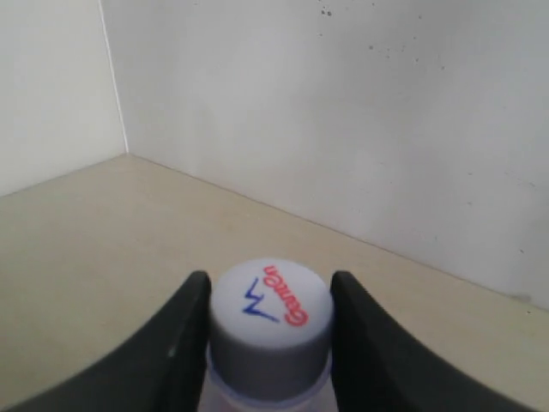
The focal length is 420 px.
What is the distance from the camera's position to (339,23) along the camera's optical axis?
21.15 inches

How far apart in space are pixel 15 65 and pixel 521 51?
778mm

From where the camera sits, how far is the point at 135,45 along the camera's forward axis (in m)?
0.82

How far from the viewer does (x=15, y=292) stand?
1.796ft

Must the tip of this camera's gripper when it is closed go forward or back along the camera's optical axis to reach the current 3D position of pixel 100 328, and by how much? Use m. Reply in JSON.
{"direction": "forward", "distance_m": 0.368}

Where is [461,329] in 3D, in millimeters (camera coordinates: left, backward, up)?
(-212, -481, -159)

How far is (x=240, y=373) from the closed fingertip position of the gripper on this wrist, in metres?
0.03

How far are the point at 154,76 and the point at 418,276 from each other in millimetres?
592

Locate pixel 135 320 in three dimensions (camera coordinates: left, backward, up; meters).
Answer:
(0.161, -0.498, -0.155)

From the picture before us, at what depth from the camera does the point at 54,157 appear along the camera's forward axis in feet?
2.82

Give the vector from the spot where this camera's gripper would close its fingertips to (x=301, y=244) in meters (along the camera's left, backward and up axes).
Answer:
(-0.044, -0.521, -0.054)

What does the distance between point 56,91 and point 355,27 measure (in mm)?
600

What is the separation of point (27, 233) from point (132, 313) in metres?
0.29

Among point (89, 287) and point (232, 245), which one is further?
point (232, 245)

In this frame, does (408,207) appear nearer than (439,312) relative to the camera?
No

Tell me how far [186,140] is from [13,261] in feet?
1.17

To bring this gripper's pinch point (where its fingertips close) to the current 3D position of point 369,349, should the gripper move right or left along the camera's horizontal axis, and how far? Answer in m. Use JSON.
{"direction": "right", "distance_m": 0.019}

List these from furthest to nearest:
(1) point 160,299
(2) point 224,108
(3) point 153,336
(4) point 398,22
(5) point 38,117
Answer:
(5) point 38,117, (2) point 224,108, (1) point 160,299, (4) point 398,22, (3) point 153,336

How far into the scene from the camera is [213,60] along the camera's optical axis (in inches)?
27.60

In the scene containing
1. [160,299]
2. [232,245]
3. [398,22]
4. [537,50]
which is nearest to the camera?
[537,50]

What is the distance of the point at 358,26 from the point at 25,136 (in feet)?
2.10

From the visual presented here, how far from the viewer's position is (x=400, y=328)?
3.49 inches

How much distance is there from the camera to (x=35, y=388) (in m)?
0.42

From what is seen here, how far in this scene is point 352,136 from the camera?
58.7 cm

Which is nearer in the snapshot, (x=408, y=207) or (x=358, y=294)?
(x=358, y=294)

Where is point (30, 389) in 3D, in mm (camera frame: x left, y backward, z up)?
(236, -415, -196)

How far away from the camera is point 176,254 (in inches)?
24.36
